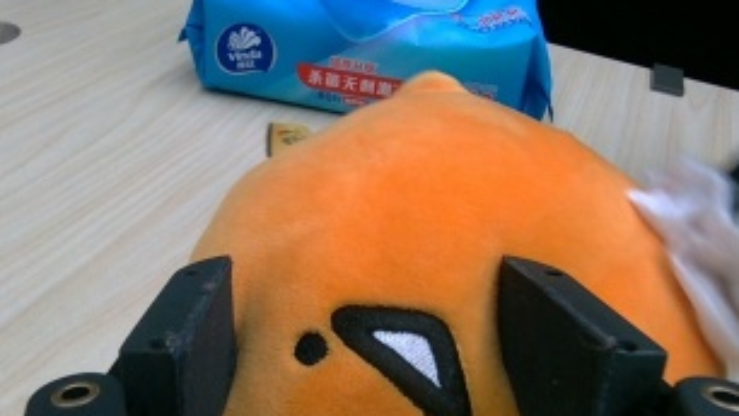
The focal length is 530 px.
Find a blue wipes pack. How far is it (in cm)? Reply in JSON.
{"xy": [310, 37], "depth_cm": 27.8}
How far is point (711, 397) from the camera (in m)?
0.064
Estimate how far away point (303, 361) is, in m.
0.086
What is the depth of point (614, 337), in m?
0.068
